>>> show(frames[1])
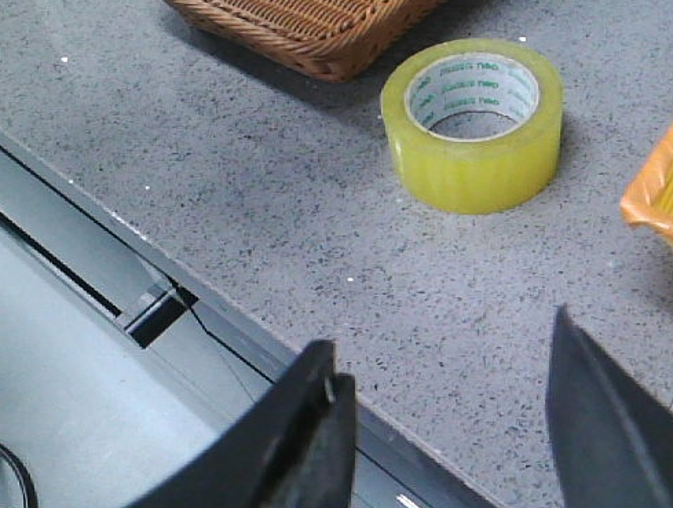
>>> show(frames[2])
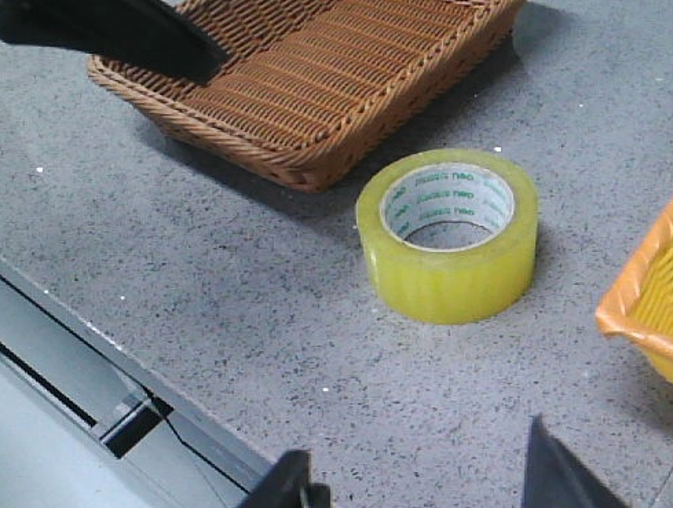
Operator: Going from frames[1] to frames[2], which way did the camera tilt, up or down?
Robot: up
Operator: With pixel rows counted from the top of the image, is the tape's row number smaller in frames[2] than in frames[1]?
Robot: no
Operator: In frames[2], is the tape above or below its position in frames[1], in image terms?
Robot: below
